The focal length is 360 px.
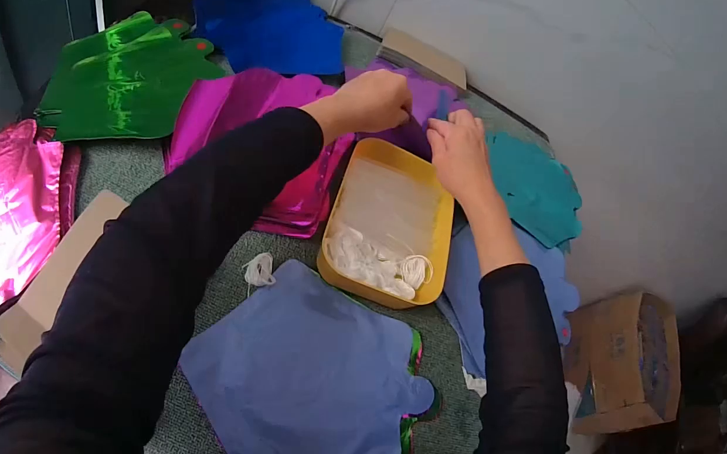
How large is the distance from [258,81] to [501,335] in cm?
43.0

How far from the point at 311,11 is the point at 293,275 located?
0.504 meters

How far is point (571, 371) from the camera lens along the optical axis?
3.942ft

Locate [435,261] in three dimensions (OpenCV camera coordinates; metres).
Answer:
(0.083, 0.039, 0.411)

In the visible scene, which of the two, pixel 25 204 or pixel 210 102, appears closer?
pixel 25 204

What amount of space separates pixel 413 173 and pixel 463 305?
0.583ft

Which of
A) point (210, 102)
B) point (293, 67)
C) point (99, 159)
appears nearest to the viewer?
point (99, 159)

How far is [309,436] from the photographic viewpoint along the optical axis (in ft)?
1.011

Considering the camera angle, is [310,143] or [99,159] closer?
[310,143]

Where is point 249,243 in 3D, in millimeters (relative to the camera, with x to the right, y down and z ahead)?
(-125, 18, 381)

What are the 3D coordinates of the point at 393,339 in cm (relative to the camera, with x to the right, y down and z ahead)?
(3.4, 12.5, 38.9)

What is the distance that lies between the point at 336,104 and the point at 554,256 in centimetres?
40.1

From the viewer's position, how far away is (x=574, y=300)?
0.478 m

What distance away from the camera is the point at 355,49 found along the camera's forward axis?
618mm

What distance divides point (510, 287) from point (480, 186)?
111 mm

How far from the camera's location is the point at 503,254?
0.346 m

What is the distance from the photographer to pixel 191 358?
0.303 m

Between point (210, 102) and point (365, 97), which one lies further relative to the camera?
point (210, 102)

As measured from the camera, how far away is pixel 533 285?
0.328m

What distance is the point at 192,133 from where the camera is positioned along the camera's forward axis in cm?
38.2

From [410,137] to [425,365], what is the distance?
0.311 metres

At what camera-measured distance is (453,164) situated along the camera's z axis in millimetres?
386

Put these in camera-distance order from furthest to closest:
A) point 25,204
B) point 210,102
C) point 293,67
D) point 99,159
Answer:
1. point 293,67
2. point 210,102
3. point 99,159
4. point 25,204
